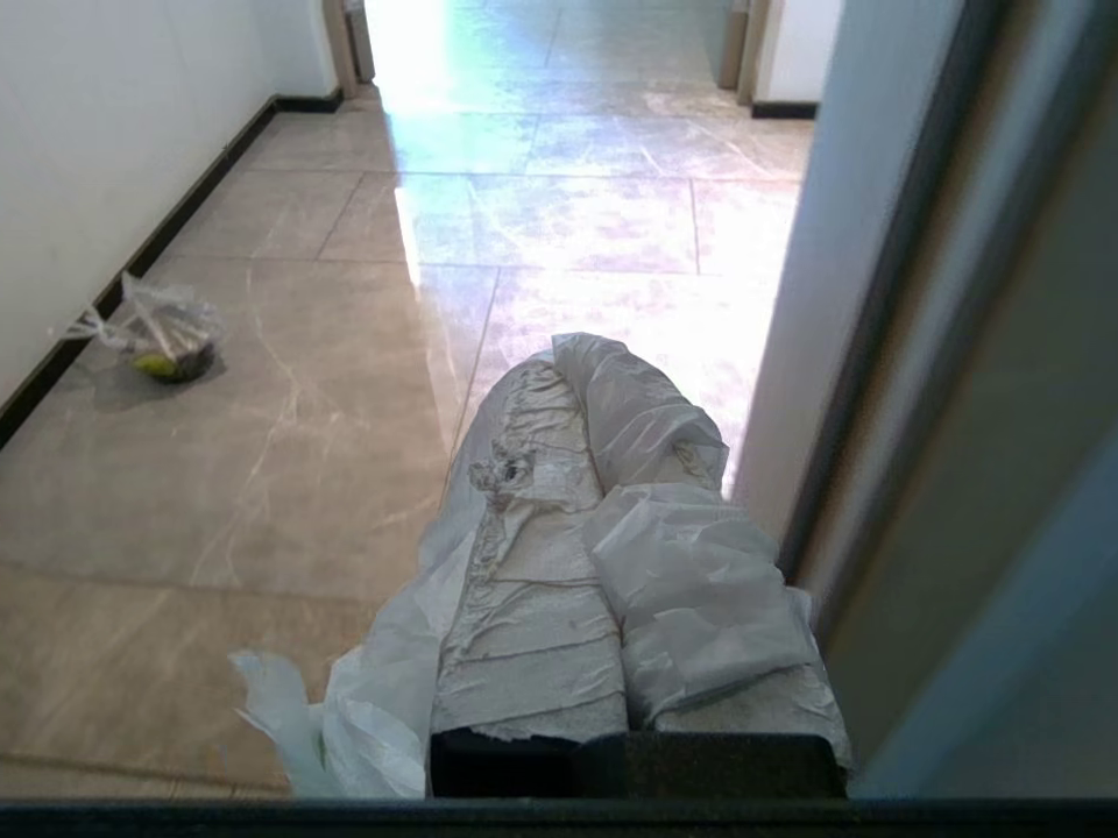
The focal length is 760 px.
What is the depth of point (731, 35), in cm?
213.2
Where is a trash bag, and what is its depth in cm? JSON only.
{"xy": [165, 339], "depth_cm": 130.3}
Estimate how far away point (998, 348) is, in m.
0.32
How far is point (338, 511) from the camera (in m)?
1.14
